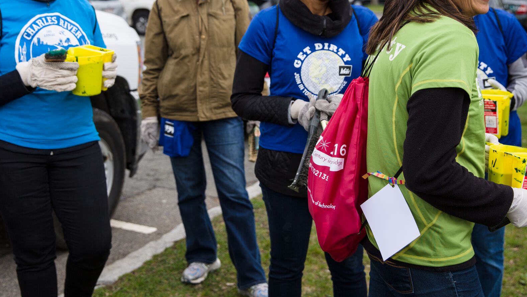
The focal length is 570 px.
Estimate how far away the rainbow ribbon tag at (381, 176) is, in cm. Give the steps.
Endpoints: (365, 173), (404, 183)
True size ~ 11.4 cm
Size in the image = sqrt((404 - 365)**2 + (183 - 173)**2) = 40 px
Distance from the camera = focal length * true size / size in the image = 570 * 11.4 / 40 = 162.4 cm
